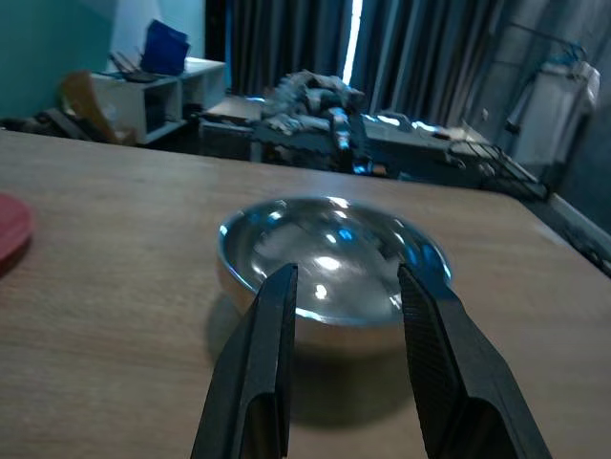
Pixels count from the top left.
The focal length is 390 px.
(1) Of the two, the spot at (x=340, y=214) and the spot at (x=439, y=252), which one is farther back?
Solution: the spot at (x=340, y=214)
(2) Where along the depth axis is the spot at (x=339, y=247), counting from the camera in cm?
Solution: around 31.6 centimetres
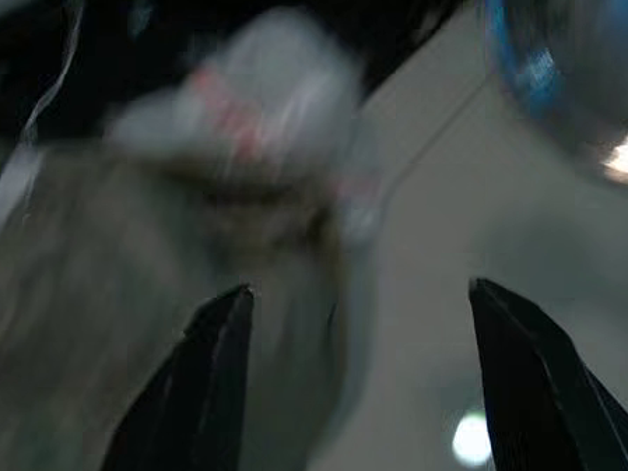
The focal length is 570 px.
(3) Of the two, the spot at (x=617, y=426) and the spot at (x=267, y=104), which one is farther back?
Solution: the spot at (x=267, y=104)
(4) Where along the depth axis is the spot at (x=534, y=375), counting from the camera in cm?
Solution: around 8.2 centimetres
